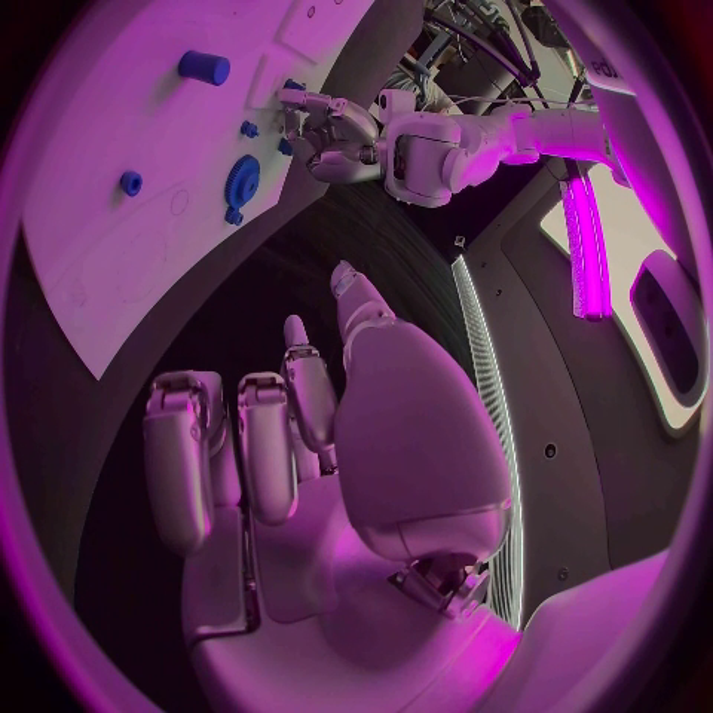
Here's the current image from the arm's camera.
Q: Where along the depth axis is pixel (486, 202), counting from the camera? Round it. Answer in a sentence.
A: In camera coordinates, pixel (486, 202) has a depth of 200cm.
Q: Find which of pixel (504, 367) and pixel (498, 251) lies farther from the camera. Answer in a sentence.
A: Comparing pixel (504, 367) with pixel (498, 251), the object at greater depth is pixel (498, 251).
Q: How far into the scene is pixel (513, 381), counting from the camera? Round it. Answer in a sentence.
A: From where the picture was taken, pixel (513, 381) is about 119cm away.
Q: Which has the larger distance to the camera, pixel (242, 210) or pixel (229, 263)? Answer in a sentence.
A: When pixel (242, 210) and pixel (229, 263) are compared by camera distance, the farther is pixel (229, 263).
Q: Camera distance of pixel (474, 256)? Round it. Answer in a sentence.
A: The z-distance from the camera to pixel (474, 256) is 211cm.
